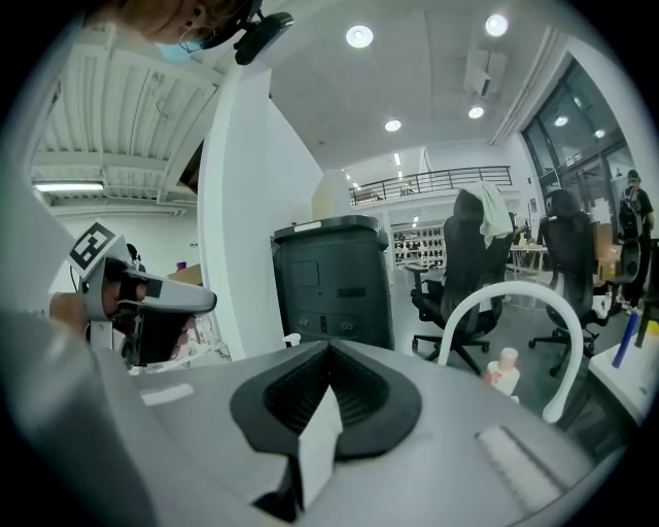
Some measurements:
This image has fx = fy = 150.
shallower of the surface at x=227, y=317 and the surface at x=426, y=184: the surface at x=227, y=317
the surface at x=273, y=192 distance from viewpoint: 1.7 m
depth reading for the surface at x=307, y=191: 2.4 m
the surface at x=448, y=138 range from camera: 3.6 m
viewer distance to the surface at x=297, y=217: 2.1 m
the surface at x=308, y=144 depth (from camera): 4.7 m
real distance the surface at x=308, y=144 to the surface at x=297, y=217: 4.4 m
